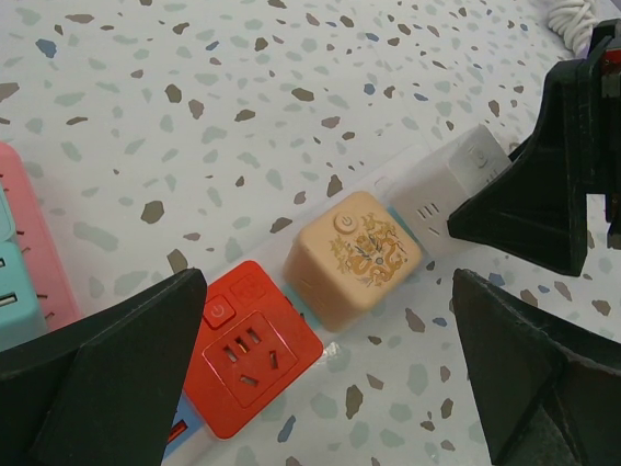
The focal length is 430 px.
1. Suppose the gripper picks items starting from the bottom of the frame and working up. Which of the pink block at pixel (35, 242) or the red cube socket does it pick second?
the pink block
2. If the beige cube at pixel (352, 253) slid steadily rightward across the picture while the white socket adapter stayed put, would their side-to-side gap shrink at first?
yes
3. Taking max over x of the image's centre point and the white socket adapter, which would be picked, the centre or the object?
the object
4. If the photo were rotated 90 degrees clockwise, would the red cube socket appear above or below the pink block at pixel (35, 242)?
below
5. To place a cup beside the red cube socket on the side away from the pink block at pixel (35, 242), should it go left or right of the red cube socket in the image?
right
